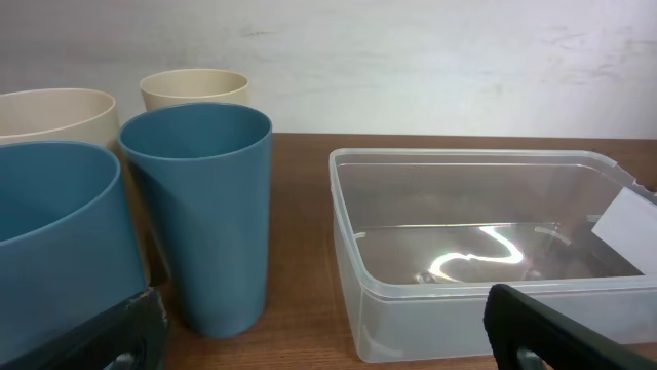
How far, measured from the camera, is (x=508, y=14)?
549mm

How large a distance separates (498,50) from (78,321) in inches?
26.15

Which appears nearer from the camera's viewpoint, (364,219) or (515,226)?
(364,219)

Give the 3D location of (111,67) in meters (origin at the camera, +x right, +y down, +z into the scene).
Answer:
(-0.345, -0.187, 0.523)

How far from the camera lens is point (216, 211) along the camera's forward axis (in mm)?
190

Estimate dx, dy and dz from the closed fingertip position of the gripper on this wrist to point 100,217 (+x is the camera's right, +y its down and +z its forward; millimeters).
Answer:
(-93, -21, 40)

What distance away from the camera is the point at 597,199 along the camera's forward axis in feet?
1.208

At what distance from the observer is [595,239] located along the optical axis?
371 millimetres

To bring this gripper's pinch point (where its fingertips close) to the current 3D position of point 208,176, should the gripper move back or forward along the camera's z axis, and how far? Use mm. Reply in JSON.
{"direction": "forward", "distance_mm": 82}

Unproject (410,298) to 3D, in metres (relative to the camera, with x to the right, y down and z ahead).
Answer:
(0.048, 0.068, 0.199)

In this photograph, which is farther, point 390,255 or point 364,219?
point 364,219

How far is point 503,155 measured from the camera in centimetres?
36.1

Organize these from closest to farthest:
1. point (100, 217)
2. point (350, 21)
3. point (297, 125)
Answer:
1. point (100, 217)
2. point (350, 21)
3. point (297, 125)

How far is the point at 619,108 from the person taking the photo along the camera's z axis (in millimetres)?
672

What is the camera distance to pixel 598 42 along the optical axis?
0.592m

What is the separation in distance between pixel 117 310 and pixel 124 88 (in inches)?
22.77

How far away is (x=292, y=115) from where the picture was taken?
60.2cm

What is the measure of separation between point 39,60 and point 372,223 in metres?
0.560

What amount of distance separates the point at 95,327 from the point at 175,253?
0.152m

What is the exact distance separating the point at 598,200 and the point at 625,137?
500 millimetres

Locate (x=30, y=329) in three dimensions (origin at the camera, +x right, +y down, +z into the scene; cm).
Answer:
(-11.8, 5.7, 13.1)

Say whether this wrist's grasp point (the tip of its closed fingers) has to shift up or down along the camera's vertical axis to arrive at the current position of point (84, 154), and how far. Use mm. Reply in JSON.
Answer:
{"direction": "up", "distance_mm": 50}

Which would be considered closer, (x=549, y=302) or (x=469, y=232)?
(x=549, y=302)

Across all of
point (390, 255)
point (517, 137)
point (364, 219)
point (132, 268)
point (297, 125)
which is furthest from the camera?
point (517, 137)

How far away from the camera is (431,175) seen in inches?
14.26

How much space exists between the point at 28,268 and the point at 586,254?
482mm

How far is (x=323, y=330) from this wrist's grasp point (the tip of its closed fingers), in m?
0.201
